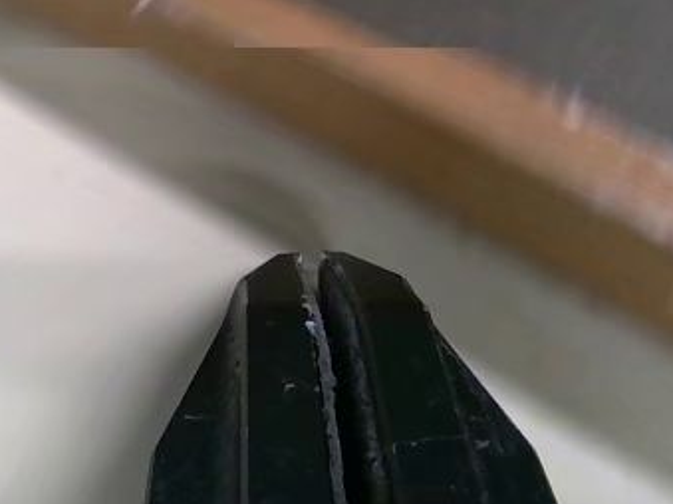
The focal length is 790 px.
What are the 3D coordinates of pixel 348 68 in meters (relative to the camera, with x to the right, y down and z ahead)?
(0.001, -0.022, 0.093)

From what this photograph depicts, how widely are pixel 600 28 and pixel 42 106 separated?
7.8cm

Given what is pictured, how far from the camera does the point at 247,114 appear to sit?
10.6cm

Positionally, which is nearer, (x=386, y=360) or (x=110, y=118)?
(x=386, y=360)

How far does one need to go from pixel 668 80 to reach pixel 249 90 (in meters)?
0.056

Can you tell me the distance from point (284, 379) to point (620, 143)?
53 mm

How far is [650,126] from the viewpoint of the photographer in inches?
4.20

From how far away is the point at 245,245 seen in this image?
0.103 meters

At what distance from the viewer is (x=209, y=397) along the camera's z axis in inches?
2.71

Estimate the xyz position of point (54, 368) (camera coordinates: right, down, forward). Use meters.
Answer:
(-0.034, 0.014, 0.092)

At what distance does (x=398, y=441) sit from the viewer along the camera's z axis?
64 mm

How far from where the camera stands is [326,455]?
63mm

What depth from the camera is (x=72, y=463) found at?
8.7 cm

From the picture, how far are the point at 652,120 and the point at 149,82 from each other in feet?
0.222

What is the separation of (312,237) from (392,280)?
0.022 meters

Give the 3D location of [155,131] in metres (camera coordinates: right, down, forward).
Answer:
(-0.025, -0.017, 0.106)

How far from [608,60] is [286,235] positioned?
49 millimetres

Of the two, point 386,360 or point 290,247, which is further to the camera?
point 290,247

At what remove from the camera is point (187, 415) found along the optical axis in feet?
0.221

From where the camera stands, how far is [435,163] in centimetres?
9.9

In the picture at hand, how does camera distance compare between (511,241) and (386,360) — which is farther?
(511,241)
